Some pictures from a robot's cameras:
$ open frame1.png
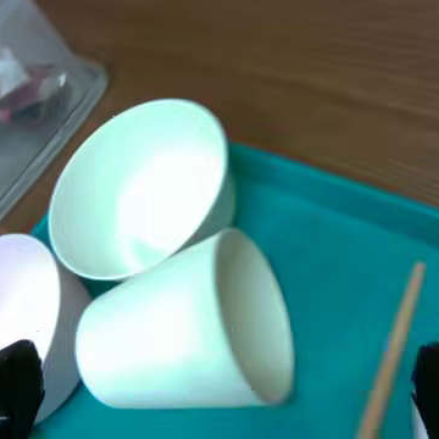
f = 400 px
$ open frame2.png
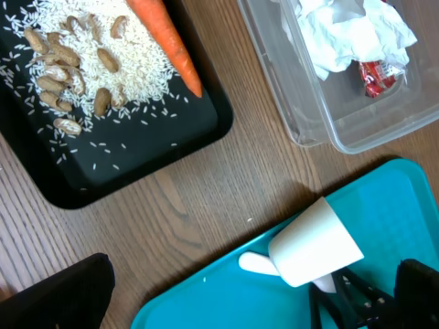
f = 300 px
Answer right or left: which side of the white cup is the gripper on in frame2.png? Left
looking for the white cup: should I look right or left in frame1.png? Left
